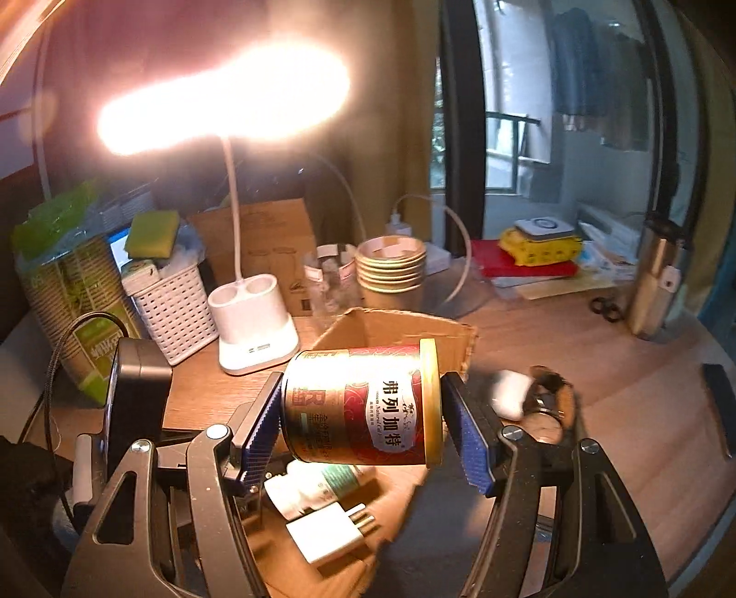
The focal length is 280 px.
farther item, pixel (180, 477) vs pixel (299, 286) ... pixel (299, 286)
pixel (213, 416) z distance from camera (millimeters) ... 254
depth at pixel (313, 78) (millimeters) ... 129
